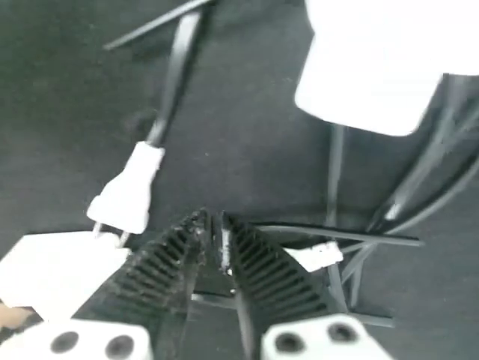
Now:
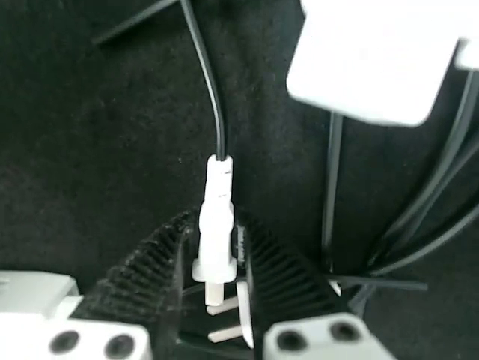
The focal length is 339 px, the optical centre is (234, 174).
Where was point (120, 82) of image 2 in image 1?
[153, 92]
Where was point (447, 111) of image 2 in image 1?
[435, 104]
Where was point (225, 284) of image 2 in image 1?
hidden
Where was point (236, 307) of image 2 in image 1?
hidden
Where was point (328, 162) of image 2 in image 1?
[333, 150]
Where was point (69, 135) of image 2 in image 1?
[111, 137]
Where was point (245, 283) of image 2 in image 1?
hidden
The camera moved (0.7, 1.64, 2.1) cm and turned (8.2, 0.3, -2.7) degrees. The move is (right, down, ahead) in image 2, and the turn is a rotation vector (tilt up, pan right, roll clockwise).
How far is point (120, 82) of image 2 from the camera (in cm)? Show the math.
In image 1: (153, 92)
Lens distortion: small
Corrected for the turn = (153, 92) rotated by (-8.2, -0.3, 2.7) degrees = (156, 138)
Shift in y = 138 - 82 = 56 px
Pixels from centre = 138 - 174 = -36 px
Depth = (focal length * move down - pixels from centre * move ahead) / shift = (339 * 1.64 - (-36) * 2.1) / 56 = (555.96 - (-75.6)) / 56 = 631.56 / 56 = 11.3 cm
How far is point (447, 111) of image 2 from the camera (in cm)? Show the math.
In image 1: (435, 104)
Lens distortion: small
Corrected for the turn = (435, 104) rotated by (-8.2, -0.3, 2.7) degrees = (431, 163)
Shift in y = 163 - 111 = 52 px
Pixels from centre = 163 - 174 = -11 px
Depth = (focal length * move down - pixels from centre * move ahead) / shift = (339 * 1.64 - (-11) * 2.1) / 52 = (555.96 - (-23.1)) / 52 = 579.06 / 52 = 11.1 cm
